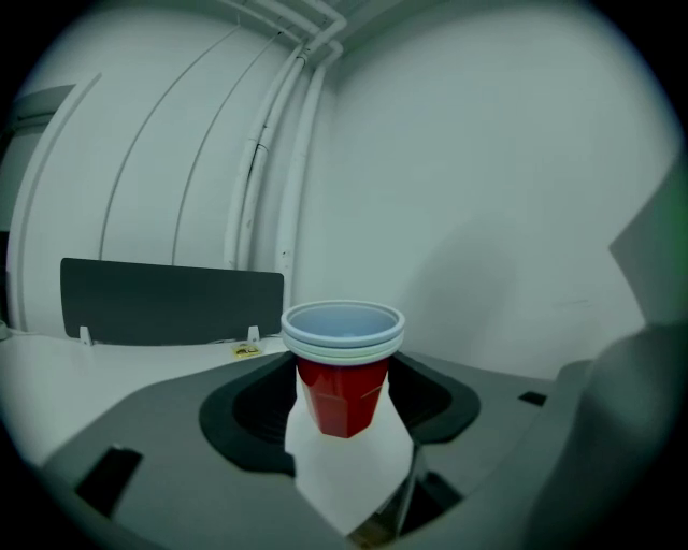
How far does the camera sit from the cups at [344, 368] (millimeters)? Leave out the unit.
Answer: 67
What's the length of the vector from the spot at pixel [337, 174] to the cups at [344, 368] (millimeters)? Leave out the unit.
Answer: 998
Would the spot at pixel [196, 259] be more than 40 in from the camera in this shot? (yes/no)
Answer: no
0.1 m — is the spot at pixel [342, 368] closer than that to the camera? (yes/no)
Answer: yes
